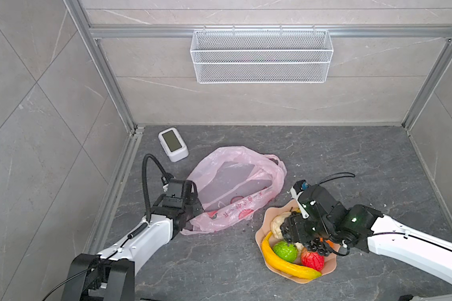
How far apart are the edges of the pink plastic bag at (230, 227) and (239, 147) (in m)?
0.264
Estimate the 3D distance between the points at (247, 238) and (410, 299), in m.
0.461
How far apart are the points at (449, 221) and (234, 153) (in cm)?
78.3
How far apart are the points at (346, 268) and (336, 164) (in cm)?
38.5
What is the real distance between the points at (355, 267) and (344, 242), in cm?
36.1
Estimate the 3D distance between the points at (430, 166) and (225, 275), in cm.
87.7
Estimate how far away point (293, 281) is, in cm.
77.4
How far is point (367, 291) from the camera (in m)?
0.821
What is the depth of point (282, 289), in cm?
82.2
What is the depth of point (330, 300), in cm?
80.4
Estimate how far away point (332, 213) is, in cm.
60.6
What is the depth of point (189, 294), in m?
0.813
